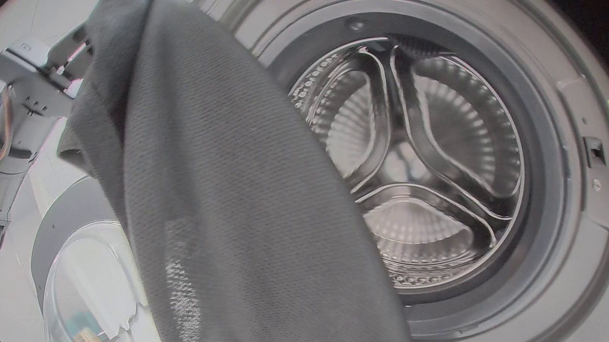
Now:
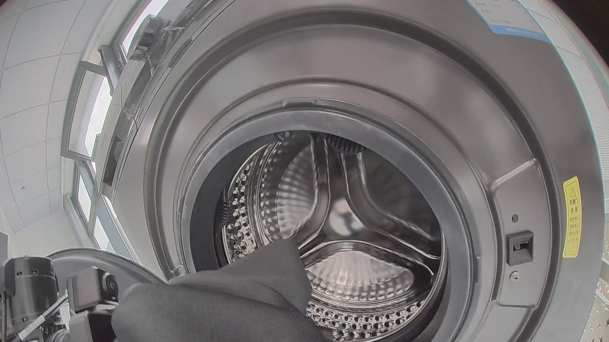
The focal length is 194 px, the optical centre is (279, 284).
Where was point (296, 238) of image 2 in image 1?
[347, 182]
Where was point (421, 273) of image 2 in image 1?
[481, 234]
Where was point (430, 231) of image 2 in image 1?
[494, 184]
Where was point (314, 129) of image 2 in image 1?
[390, 13]
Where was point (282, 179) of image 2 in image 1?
[335, 120]
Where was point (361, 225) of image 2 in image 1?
[421, 172]
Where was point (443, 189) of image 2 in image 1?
moved
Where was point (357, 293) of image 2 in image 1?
[411, 249]
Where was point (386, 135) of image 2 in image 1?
moved
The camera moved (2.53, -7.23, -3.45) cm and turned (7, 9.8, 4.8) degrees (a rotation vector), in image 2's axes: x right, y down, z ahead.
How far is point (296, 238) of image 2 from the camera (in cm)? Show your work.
Match in image 1: (347, 182)
Lens distortion: too large to triangulate
Estimated depth ≈ 48.6 cm
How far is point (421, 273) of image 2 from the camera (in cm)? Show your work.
Match in image 1: (481, 234)
Lens distortion: too large to triangulate
Estimated depth ≈ 38.0 cm
